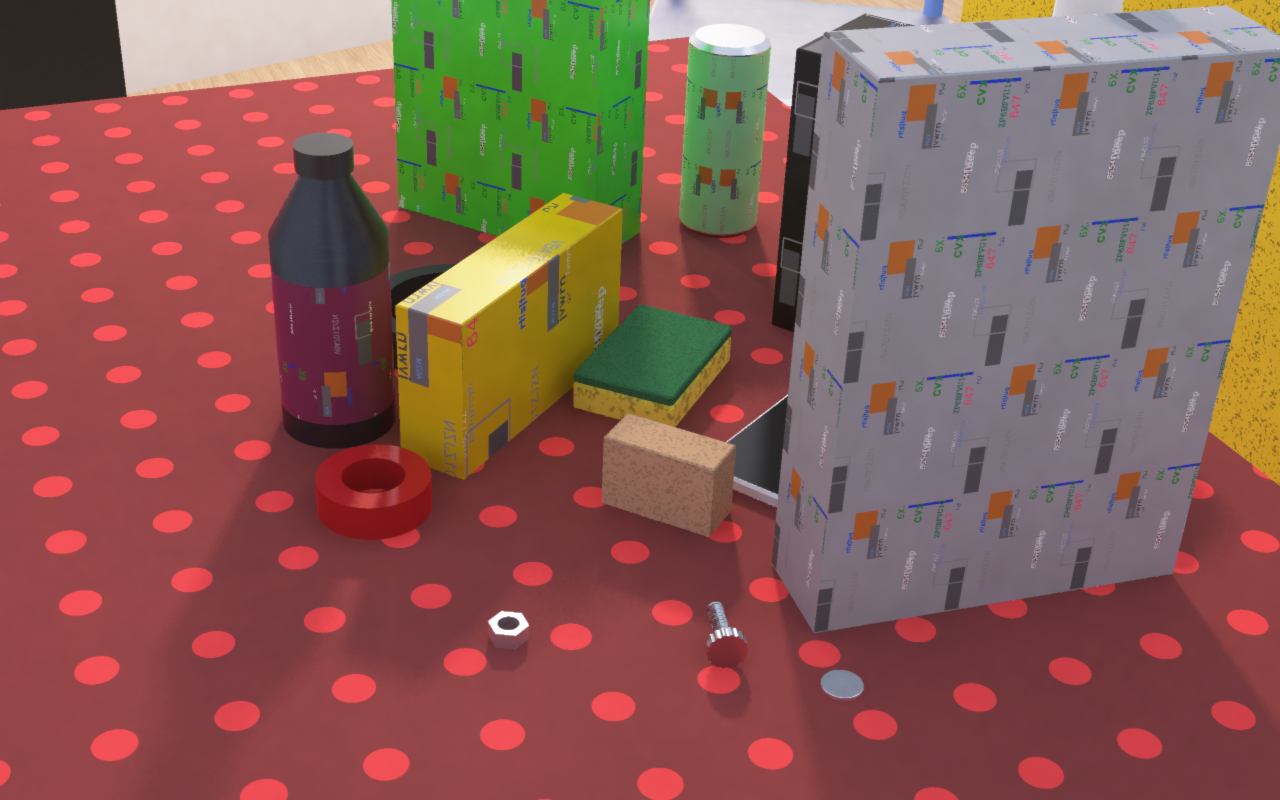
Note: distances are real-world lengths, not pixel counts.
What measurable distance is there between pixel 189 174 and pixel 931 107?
27.34 inches

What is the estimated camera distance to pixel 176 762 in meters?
0.710

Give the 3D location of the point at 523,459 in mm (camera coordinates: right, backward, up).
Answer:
(-62, -916, -32)

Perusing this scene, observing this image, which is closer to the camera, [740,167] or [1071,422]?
[1071,422]

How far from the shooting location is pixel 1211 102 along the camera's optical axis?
2.328 ft

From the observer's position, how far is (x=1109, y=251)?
28.89 inches

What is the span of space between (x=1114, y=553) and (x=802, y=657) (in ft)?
0.550

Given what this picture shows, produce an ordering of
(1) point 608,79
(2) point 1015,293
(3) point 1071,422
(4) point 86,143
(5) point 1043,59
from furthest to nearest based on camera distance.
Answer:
(4) point 86,143 > (1) point 608,79 > (3) point 1071,422 > (2) point 1015,293 > (5) point 1043,59

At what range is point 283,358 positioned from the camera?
2.959 feet

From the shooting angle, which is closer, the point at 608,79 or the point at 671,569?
the point at 671,569

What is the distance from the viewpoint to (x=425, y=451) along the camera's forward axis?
2.952ft

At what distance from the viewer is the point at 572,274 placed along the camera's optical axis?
940 mm

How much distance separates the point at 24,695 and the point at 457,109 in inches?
20.15

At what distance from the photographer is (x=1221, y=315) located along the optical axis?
77.1cm

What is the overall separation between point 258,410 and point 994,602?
0.411 metres

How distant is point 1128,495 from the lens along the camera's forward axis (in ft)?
2.665

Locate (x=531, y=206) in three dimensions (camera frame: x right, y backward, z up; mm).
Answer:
(-71, -1120, 126)
